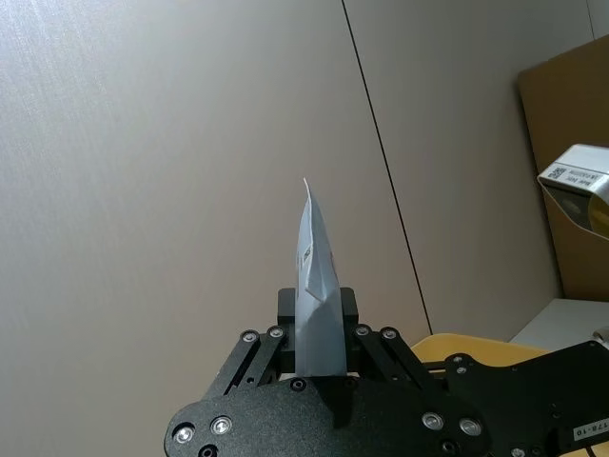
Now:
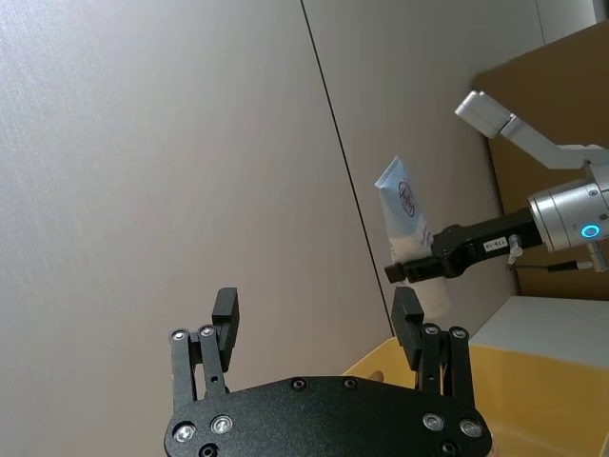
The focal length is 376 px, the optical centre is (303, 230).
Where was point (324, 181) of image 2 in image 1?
[366, 183]
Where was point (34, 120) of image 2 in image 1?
[108, 131]
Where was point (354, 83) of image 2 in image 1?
[394, 87]
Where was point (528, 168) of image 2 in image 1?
hidden
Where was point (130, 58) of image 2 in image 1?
[189, 71]
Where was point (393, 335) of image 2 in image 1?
[431, 334]
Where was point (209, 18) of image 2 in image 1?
[259, 30]
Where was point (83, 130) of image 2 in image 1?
[148, 139]
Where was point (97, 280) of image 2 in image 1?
[160, 275]
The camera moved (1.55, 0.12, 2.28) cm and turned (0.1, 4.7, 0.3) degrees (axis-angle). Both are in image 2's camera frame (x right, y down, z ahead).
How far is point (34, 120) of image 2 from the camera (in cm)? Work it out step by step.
Same point in image 1: (108, 131)
Lens distortion: small
With the camera's turn undone = (108, 131) rotated by (-0.1, -4.7, -0.3) degrees = (67, 128)
Shift in x = 67 − 34 = 33 px
Pixels from centre = 67 − 303 = -236 px
Depth = (focal length × move right − pixels from centre × move ahead) / shift = (376 × 1.55 − (-236) × 2.28) / 33 = (582.8 − (-538.08)) / 33 = 1120.88 / 33 = 34.0 cm
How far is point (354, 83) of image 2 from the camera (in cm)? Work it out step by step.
Same point in image 1: (394, 87)
Lens distortion: small
With the camera's turn undone = (394, 87) rotated by (-0.1, -4.7, -0.3) degrees = (361, 90)
Shift in x = 361 − 354 = 7 px, too small to triangulate
Depth ≈ 58.2 cm
